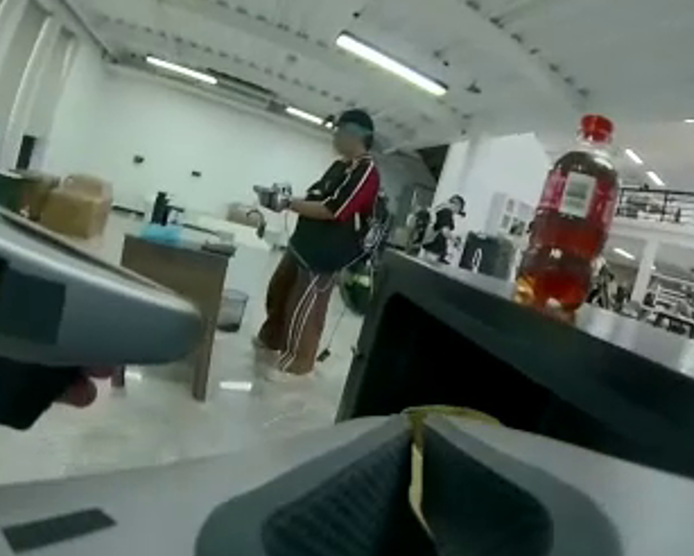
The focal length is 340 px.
Give an estimate of the distance between the spot at pixel (139, 143) and the spot at pixel (464, 125). (in feet) 15
Camera-wise, the spot at pixel (582, 353) or the spot at pixel (550, 66), which is closer? spot at pixel (582, 353)
How far is the spot at pixel (184, 272) beyond the container located at (557, 220) as seen from the camera? (in feet) 4
